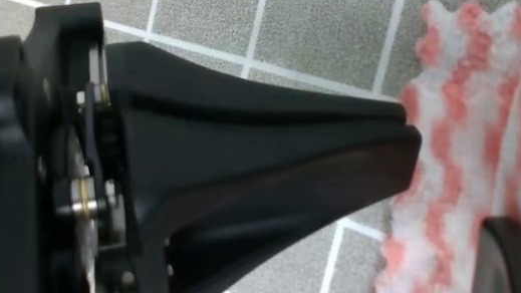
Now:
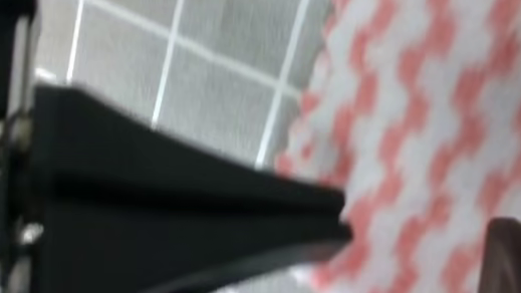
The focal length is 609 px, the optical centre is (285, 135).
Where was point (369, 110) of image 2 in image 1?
[443, 241]
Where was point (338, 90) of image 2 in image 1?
[407, 221]
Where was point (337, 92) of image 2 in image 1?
[406, 223]
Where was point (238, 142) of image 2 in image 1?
[296, 281]
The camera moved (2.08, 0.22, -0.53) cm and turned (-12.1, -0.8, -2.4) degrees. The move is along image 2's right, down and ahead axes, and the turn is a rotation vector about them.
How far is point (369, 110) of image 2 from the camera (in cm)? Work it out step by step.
Same point in image 1: (443, 241)
Lens distortion: small
Corrected for the turn = (443, 241) rotated by (12.1, 0.8, 2.4) degrees = (448, 118)
Parallax in x = 448 - 369 = 79 px
Pixels from centre = 448 - 285 = 163 px
Depth = (focal length * move right - pixels from centre * move ahead) / parallax = (609 * 2.08 - 163 * (-0.53)) / 79 = (1266.72 - (-86.39)) / 79 = 1353.11 / 79 = 17.1 cm
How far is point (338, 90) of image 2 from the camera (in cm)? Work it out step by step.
Same point in image 1: (407, 221)
Lens distortion: small
Corrected for the turn = (407, 221) rotated by (12.1, 0.8, 2.4) degrees = (414, 97)
Parallax in x = 414 - 338 = 76 px
Pixels from centre = 414 - 285 = 129 px
Depth = (focal length * move right - pixels from centre * move ahead) / parallax = (609 * 2.08 - 129 * (-0.53)) / 76 = (1266.72 - (-68.37)) / 76 = 1335.09 / 76 = 17.6 cm
